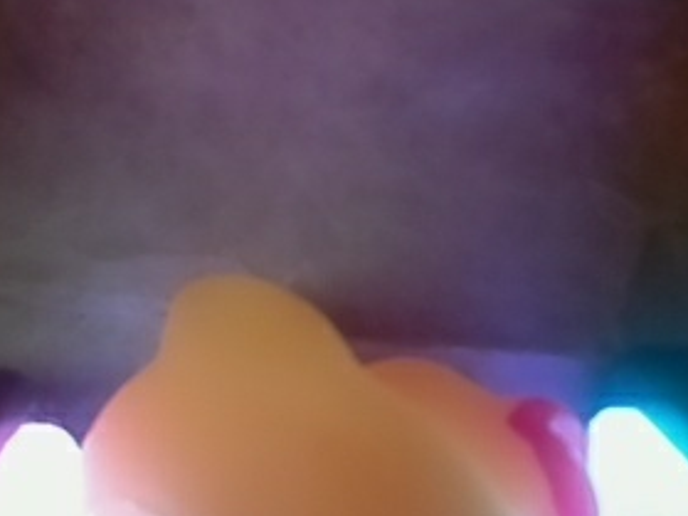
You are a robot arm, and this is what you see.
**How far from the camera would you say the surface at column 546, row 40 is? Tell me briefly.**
6.5 cm, roughly.

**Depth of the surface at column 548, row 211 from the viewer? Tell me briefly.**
About 7.0 cm from the camera.

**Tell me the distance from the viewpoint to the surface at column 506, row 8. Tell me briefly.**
About 6.4 cm.

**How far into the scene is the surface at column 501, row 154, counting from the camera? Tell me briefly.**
About 6.8 cm from the camera.

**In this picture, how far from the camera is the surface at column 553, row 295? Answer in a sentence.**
It's roughly 7.2 cm from the lens.

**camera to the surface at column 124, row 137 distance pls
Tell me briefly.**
Close to 6.8 cm.

